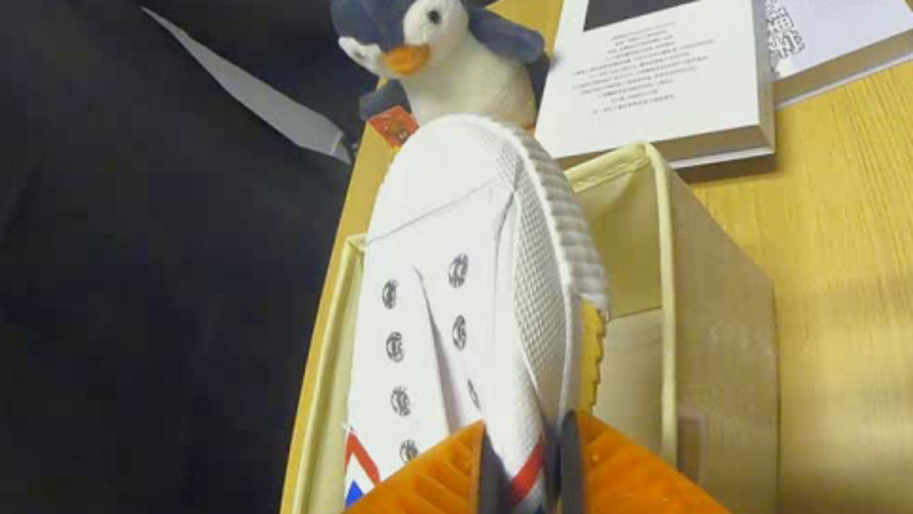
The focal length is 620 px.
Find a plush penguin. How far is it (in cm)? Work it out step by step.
Pixel: (457, 59)
Edges: (337, 38), (541, 42)
Span in the image = sqrt((541 - 337)**2 + (42 - 38)**2) = 204 px
True span ~ 16.1 cm
Distance = focal length * true span / span in the image = 620 * 16.1 / 204 = 48.9 cm
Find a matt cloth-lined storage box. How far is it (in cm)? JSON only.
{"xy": [692, 368], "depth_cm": 20.7}
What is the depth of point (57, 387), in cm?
64.9
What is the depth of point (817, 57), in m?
0.390
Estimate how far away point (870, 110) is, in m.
0.379
